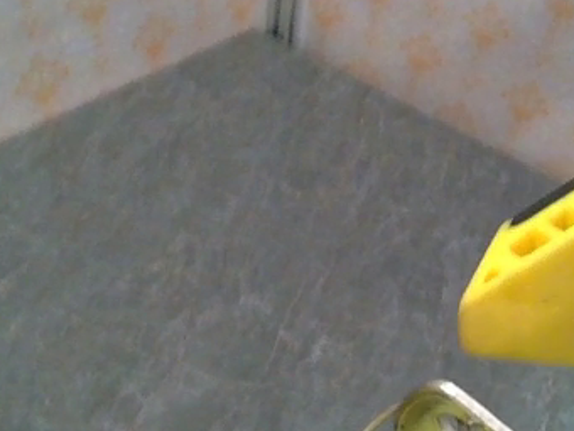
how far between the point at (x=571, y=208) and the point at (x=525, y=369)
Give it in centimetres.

36.5

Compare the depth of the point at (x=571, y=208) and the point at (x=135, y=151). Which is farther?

point at (x=135, y=151)

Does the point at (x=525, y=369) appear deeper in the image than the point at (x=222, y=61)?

No

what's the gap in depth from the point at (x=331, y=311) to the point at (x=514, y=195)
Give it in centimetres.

13.9

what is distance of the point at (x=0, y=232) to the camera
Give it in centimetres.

56.1

